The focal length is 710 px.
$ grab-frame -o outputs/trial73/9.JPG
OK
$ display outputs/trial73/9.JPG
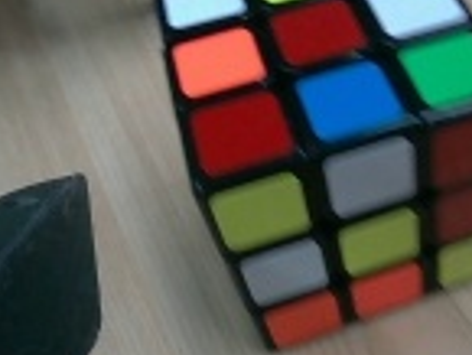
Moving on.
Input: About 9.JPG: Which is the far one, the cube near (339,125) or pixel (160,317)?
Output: Pixel (160,317).
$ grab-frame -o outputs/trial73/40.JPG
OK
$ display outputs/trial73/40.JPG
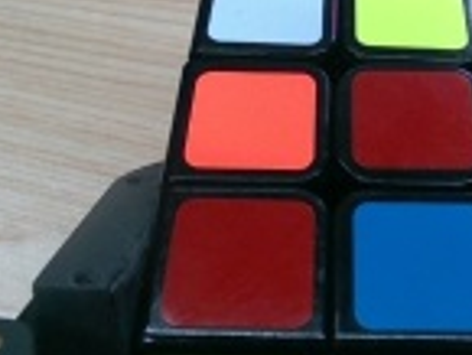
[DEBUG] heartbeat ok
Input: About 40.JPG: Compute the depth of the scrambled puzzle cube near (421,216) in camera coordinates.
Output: 2.8 inches.
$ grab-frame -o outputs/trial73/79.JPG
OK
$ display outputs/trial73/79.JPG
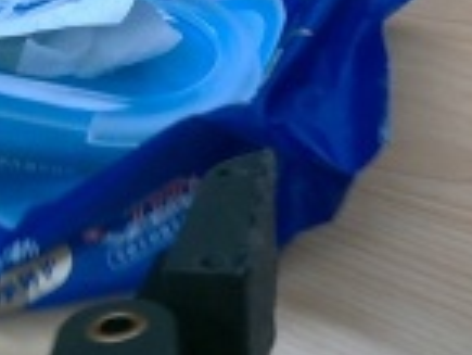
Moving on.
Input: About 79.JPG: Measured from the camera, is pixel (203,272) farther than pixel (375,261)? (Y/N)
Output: N.
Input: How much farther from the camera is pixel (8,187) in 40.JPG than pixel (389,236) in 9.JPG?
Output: 1.5 inches.
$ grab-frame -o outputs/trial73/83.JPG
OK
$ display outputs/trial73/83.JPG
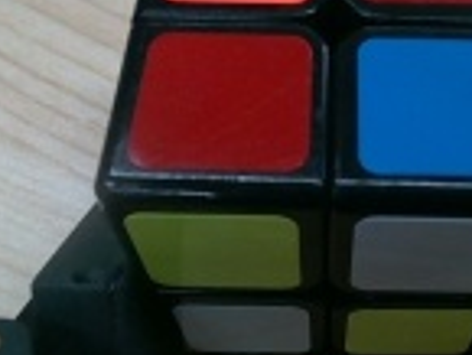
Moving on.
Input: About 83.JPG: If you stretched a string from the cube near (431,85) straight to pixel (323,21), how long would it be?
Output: 0.5 inches.
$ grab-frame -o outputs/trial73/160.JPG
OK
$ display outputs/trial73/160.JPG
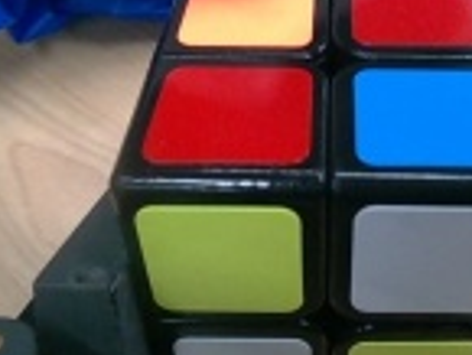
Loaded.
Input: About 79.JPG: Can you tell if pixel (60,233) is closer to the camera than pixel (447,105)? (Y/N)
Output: Y.
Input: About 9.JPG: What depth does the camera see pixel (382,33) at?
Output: 4.9 inches.
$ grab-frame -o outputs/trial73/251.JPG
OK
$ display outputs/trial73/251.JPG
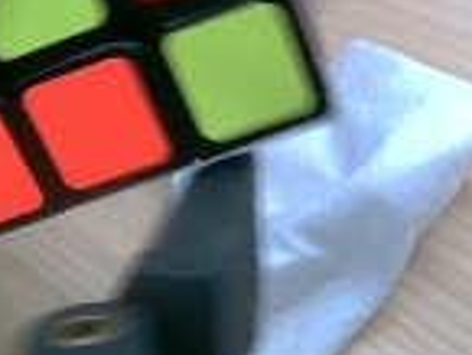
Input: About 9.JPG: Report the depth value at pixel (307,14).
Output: 5.2 inches.
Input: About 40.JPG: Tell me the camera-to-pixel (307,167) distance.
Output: 3.0 inches.
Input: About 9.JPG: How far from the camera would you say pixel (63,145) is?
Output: 8.1 inches.
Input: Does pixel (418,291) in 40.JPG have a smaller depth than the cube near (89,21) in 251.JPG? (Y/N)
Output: Y.
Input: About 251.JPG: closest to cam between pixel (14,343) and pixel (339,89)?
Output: Pixel (14,343).
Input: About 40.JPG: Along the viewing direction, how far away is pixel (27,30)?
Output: 7.8 inches.
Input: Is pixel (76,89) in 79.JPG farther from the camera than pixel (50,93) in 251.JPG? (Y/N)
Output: Y.
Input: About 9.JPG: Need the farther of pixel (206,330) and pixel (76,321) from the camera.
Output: Pixel (206,330).
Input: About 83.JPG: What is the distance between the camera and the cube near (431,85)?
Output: 2.3 inches.
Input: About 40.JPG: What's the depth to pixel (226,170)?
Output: 3.0 inches.
